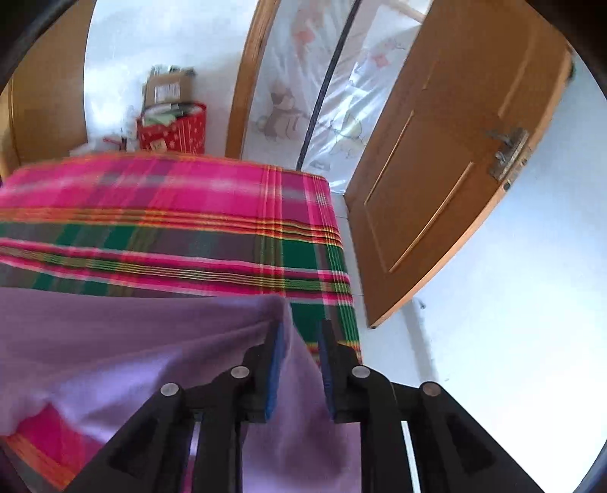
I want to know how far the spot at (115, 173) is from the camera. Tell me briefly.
It's about 23.3cm away.

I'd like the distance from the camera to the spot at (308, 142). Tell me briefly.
Approximately 130.2cm.

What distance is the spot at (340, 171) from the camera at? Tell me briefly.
The spot at (340, 171) sits about 149.0cm away.

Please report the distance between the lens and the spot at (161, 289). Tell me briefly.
Roughly 16.5cm.

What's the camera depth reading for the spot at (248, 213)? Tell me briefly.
24.7cm from the camera.

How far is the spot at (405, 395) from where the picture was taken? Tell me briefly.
6.5cm, roughly.

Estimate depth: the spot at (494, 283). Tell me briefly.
Looks like 62.1cm.

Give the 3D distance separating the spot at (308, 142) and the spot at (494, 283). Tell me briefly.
Approximately 125.9cm.

